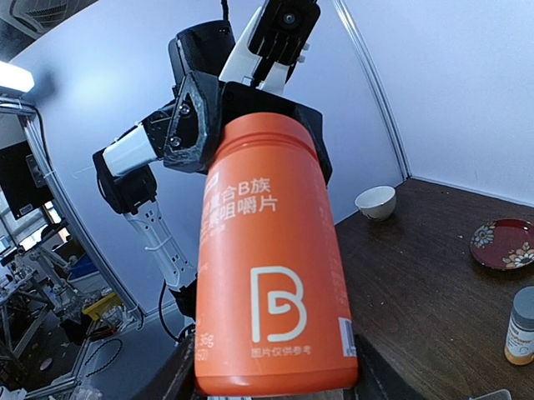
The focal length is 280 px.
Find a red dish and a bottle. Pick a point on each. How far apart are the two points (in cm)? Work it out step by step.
Red dish: at (501, 245), depth: about 42.1 cm
Bottle: at (275, 337), depth: about 6.3 cm
Offset in the image plane: about 45.5 cm
Depth offset = 42.1 - 6.3 = 35.8 cm
Total distance = sqrt(offset in the image plane^2 + depth offset^2) = sqrt(45.5^2 + 35.8^2) = 57.9 cm
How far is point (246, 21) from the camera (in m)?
0.708
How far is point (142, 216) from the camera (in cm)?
49.6
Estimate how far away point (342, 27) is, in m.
0.791
